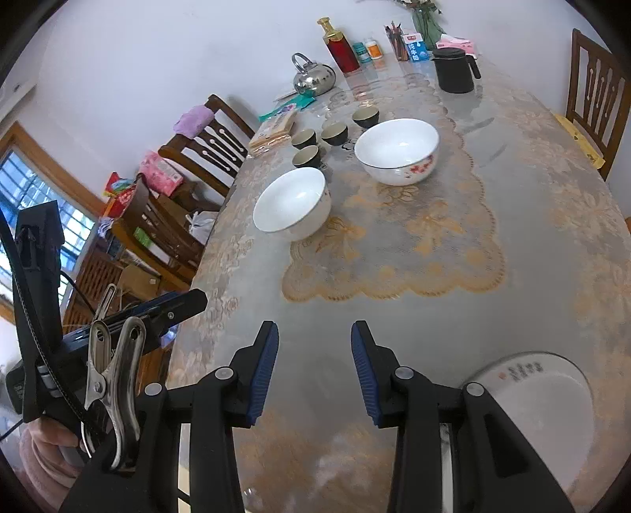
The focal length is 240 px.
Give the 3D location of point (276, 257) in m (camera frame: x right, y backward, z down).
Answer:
(-0.064, -0.388, -0.011)

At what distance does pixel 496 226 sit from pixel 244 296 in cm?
38.5

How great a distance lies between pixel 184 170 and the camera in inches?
59.88

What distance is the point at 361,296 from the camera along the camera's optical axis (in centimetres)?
29.0

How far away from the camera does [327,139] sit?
1.465 feet

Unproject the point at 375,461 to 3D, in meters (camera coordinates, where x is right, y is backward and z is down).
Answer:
(0.061, -0.185, 0.204)

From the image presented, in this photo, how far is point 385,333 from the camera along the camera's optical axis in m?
0.25

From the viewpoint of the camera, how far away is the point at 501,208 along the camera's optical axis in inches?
9.62

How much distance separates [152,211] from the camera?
783mm

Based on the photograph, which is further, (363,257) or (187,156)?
(187,156)

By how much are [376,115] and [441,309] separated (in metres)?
0.40

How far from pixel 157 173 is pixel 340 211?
1.69m

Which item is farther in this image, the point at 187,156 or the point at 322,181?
the point at 187,156

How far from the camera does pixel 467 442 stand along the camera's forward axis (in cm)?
4.7

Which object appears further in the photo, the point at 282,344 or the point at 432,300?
the point at 282,344

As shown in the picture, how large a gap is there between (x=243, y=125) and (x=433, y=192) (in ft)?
3.42

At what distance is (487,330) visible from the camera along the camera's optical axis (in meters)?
0.20
